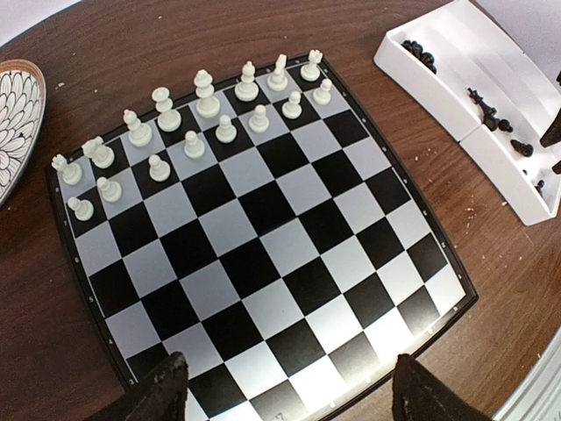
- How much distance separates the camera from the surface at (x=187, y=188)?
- about 20.6 centimetres
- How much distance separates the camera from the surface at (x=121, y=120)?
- about 23.0 centimetres
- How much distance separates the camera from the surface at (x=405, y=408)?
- about 7.9 centimetres
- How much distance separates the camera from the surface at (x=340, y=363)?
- about 18.8 centimetres
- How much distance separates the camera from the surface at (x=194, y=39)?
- about 26.6 centimetres
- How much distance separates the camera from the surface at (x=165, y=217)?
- about 19.9 centimetres
